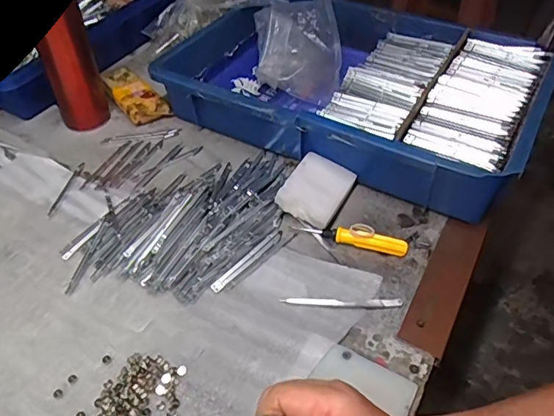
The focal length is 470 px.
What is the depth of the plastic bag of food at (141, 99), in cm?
64.0
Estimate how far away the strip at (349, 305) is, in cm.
42.8
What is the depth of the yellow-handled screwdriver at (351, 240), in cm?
47.7
